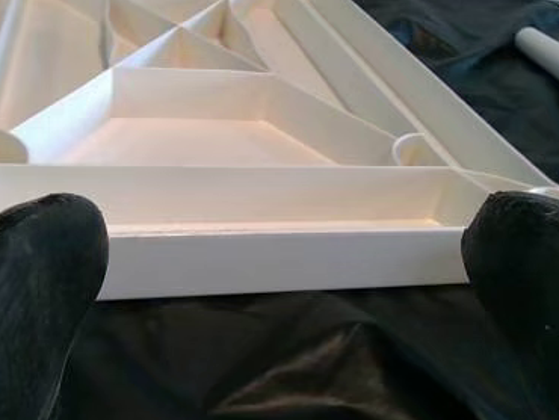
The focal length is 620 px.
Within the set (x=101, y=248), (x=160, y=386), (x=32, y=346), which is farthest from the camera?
(x=160, y=386)

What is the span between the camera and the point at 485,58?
0.553 m

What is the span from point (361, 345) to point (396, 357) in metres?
0.013

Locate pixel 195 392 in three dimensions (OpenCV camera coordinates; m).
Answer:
(-0.027, 0.059, 0.201)

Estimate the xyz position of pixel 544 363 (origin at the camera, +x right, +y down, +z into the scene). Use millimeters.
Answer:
(35, 20, 84)

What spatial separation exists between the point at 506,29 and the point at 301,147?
400 mm

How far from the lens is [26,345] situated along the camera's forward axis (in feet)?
0.234

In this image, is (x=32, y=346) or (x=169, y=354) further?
(x=169, y=354)

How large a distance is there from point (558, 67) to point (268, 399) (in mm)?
454

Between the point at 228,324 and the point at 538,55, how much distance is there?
0.462 metres

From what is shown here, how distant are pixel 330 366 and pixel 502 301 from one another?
0.129 meters

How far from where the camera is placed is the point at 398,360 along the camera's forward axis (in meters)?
0.222

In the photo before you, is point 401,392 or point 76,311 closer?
point 76,311

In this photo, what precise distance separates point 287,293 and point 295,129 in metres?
0.118

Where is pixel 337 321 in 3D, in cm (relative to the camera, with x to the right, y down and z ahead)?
(2.2, 4.1, 23.1)

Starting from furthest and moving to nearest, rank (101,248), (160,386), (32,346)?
(160,386)
(101,248)
(32,346)

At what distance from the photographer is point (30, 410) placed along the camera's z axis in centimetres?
7.3

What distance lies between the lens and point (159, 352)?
8.20 inches

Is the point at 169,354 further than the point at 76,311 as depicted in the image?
Yes

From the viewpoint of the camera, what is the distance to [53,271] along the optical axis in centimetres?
8.1

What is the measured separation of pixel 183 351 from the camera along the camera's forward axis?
21.1 centimetres

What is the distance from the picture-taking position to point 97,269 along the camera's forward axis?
0.328 ft

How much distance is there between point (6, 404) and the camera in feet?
0.217
